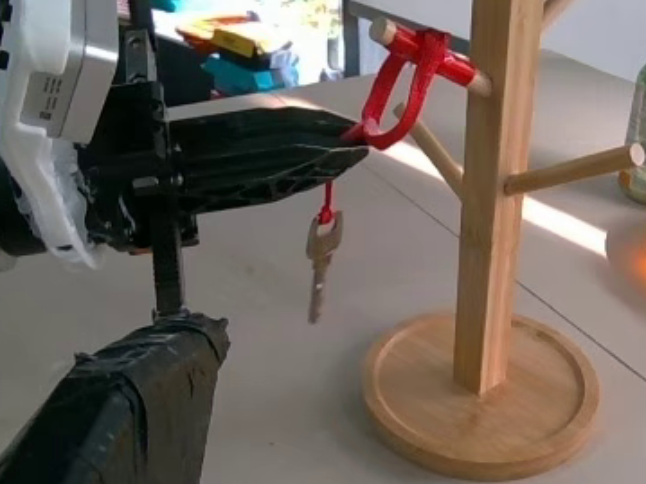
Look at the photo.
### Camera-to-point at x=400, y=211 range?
It's roughly 56.2 centimeters from the lens.

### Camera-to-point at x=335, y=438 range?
It's roughly 35.5 centimeters from the lens.

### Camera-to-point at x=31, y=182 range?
It's roughly 23.4 centimeters from the lens.

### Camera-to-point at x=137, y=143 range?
It's roughly 25.9 centimeters from the lens.

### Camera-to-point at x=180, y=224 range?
It's roughly 28.0 centimeters from the lens.

